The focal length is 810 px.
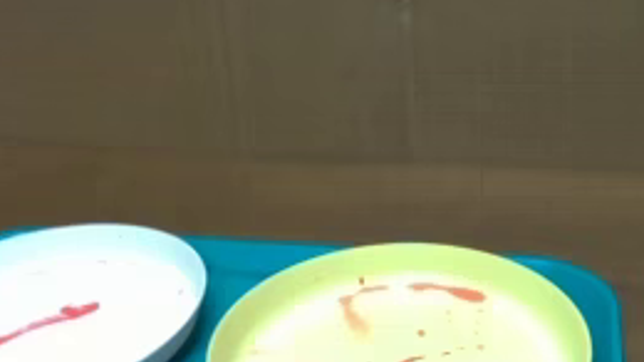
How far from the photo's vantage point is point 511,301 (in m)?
0.44

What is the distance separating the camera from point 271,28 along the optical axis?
63.7cm

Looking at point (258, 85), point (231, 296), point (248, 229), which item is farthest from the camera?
point (258, 85)

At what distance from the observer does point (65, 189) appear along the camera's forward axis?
0.66m

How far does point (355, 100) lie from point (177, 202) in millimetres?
157

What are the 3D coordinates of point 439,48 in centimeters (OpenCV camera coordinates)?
(8.9, -9.8, 59.4)

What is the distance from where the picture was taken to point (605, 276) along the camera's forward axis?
0.46 m

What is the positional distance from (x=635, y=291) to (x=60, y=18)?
0.51m

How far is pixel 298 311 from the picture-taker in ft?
1.48

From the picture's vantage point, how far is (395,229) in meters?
0.54

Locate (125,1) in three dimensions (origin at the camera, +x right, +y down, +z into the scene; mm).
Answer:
(-157, -145, 673)

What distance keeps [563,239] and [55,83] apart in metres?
0.46

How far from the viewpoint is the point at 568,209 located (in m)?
0.54

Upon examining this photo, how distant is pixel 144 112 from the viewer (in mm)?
709

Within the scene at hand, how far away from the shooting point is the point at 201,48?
66.5 cm

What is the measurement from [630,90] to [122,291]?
0.37 metres

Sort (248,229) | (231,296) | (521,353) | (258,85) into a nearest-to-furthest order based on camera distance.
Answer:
(521,353)
(231,296)
(248,229)
(258,85)

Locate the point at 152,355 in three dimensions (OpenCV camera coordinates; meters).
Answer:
(-0.083, 0.087, 0.407)

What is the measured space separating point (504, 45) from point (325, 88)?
0.15 m

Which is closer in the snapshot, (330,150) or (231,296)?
(231,296)

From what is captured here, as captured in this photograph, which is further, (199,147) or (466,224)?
(199,147)

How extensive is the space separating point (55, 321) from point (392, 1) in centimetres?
31.8

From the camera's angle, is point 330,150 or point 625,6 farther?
point 330,150
